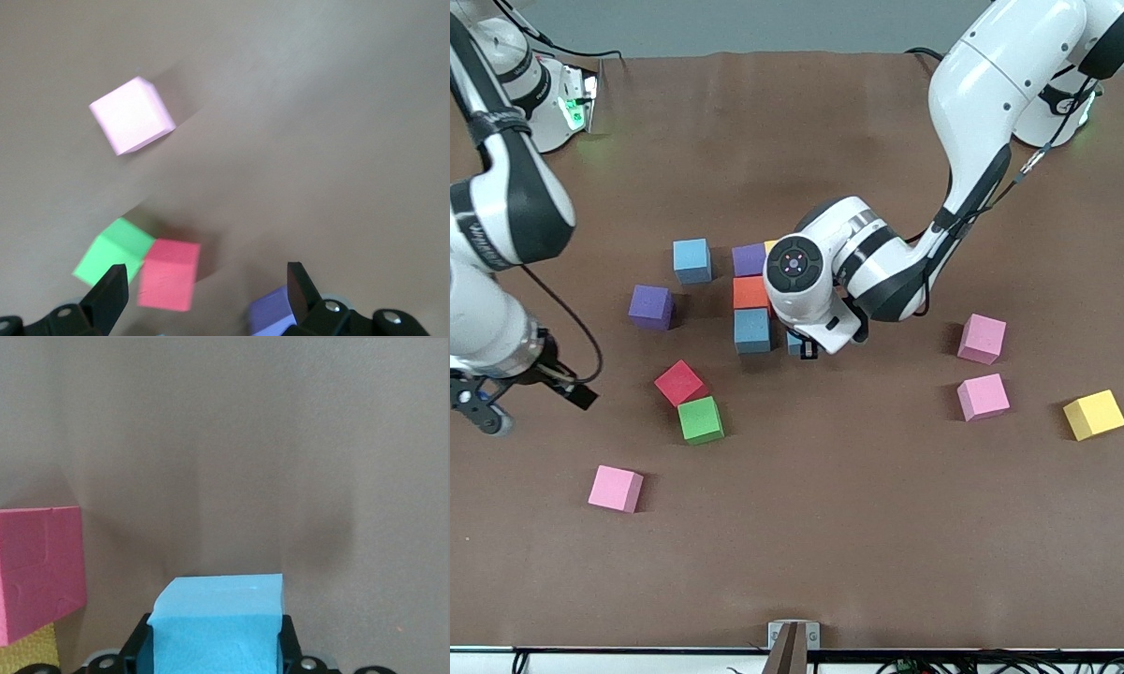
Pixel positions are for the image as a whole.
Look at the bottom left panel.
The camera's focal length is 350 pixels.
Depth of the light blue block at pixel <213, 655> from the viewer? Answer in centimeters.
14.1
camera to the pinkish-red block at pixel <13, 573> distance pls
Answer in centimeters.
16.1
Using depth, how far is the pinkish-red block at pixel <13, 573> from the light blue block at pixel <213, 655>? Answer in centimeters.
9.8
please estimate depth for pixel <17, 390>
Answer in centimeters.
21.5
